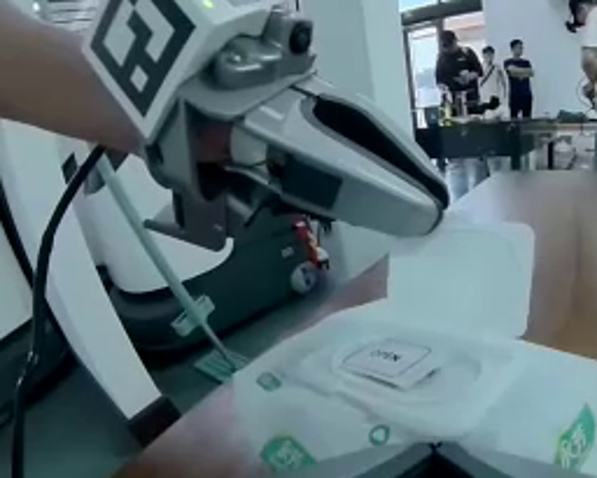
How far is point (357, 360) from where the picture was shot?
16.4 cm

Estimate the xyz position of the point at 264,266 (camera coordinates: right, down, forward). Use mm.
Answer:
(-121, 98, 1302)

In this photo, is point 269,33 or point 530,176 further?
point 530,176

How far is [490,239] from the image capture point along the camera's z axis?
0.486ft

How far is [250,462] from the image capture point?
0.190 meters

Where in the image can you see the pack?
(458, 378)

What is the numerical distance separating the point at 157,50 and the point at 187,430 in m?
0.222

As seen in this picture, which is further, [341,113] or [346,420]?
[341,113]

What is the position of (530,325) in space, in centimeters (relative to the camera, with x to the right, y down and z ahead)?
(16.7, 6.4, 21.4)

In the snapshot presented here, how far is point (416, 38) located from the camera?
17.595 ft

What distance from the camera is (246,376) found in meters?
0.195

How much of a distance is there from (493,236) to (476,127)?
136.4cm

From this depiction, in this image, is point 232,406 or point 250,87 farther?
point 232,406

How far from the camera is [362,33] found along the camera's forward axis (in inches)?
37.45

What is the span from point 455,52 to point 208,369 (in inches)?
165.17

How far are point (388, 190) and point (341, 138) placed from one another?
0.034 m

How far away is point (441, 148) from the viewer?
4.722ft

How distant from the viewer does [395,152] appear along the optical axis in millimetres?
204
